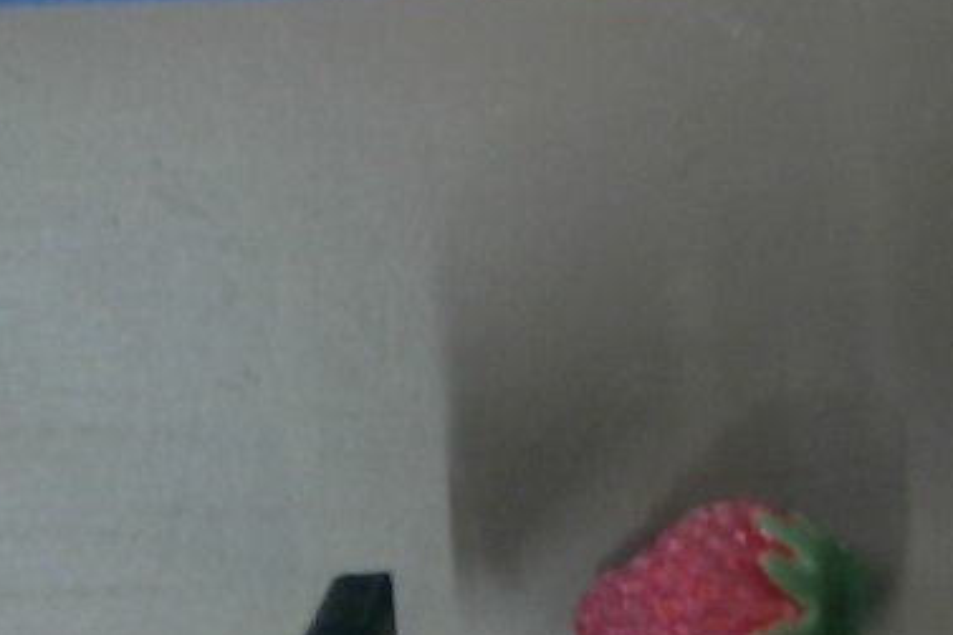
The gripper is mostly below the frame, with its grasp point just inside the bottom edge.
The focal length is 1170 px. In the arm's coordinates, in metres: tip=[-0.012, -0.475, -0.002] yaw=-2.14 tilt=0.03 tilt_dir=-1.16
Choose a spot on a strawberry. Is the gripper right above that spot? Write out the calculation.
Strawberry: pixel (726, 628)
Going straight down, the gripper lands at: (699, 611)
Error right in the picture ≈ 0.002 m
Error up in the picture ≈ 0.007 m
Picture right, in the arm's axes = (cos(yaw), sin(yaw)) = (cos(-2.14), sin(-2.14)) = (-0.539, -0.842)
Picture up, in the arm's axes = (-sin(yaw), cos(yaw)) = (0.842, -0.539)
Move = error right * picture right + error up * picture up = 0.002 * (-0.539, -0.842) + 0.007 * (0.842, -0.539) = (0.005, -0.005) m
New position = tip + move = (-0.012, -0.475) + (0.005, -0.005) = (-0.007, -0.480) m
Distance to move = sqrt(0.005^2 + (-0.005)^2) = 0.007 m
Lined up (within 0.02 m)? 0.007 < 0.02, so yes
